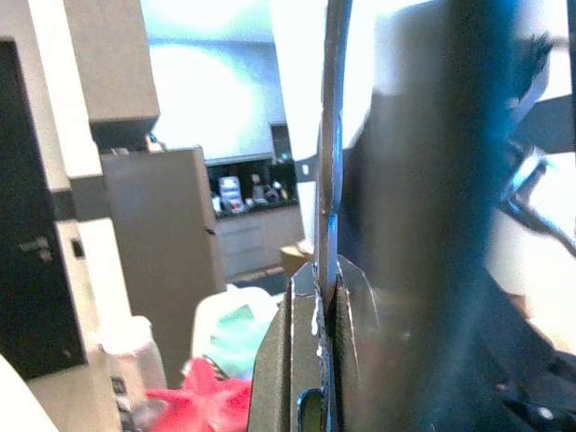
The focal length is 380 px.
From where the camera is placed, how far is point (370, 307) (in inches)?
3.31

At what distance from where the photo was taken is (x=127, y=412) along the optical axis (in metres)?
0.509

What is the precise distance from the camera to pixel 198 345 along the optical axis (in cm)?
106.0

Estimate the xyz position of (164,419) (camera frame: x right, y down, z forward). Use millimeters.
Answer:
(-163, 267, 503)

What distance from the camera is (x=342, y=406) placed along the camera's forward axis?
68mm

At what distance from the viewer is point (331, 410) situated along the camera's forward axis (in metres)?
0.068

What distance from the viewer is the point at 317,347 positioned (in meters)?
0.075

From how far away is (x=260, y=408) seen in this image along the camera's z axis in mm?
67

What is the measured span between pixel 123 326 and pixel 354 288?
0.579m

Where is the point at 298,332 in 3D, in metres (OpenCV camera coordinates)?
(0.002, 0.024, 0.078)

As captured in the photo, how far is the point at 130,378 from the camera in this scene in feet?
1.697

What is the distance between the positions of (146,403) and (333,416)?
533 mm

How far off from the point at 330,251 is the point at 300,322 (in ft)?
0.060

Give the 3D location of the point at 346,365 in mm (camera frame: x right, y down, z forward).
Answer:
(11, 28, 71)

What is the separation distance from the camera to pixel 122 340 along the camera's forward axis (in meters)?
0.537
